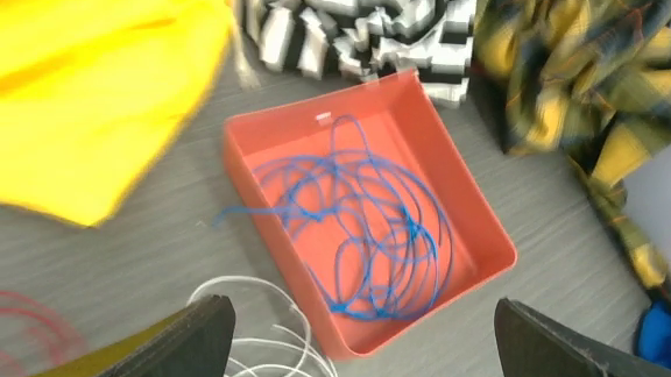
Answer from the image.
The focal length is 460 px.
[request] How far forward along the tool axis does the striped cloth near (364,26) sit relative to the gripper's fingertips? Use centimetres.
[reply] 32.4 centimeters
[request] Which side would I find the yellow cloth near (112,55) on relative to my fingers, left or right?
[reply] left
[request] Estimate the left/right move needed to align the gripper with the orange tray near (404,130). Use centimetres.
[reply] right by 3.7 centimeters
[request] Are you pointing at the striped cloth near (364,26) closely enough that the miss is under 2.6 centimeters?
[reply] no
[request] how much further forward from the gripper tips to the orange tray near (404,130)
Use centimetres.
[reply] 30.5 centimeters
